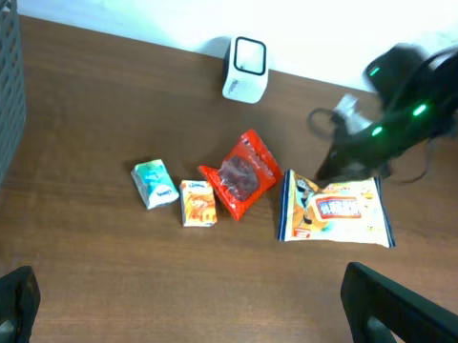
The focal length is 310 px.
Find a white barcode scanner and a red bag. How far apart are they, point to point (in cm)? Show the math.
White barcode scanner: pixel (245, 66), depth ≈ 65.3 cm
Red bag: pixel (247, 174), depth ≈ 55.8 cm
Difference in the image plane ≈ 22.9 cm
Depth difference = 65.3 − 55.8 = 9.5 cm
Total distance = √(difference in the image plane² + depth difference²) = √(22.9² + 9.5²) = 24.8 cm
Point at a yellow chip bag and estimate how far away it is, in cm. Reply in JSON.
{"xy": [337, 212], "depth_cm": 52.3}
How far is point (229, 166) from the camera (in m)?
0.56
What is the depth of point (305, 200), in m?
0.52
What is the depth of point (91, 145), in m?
0.54
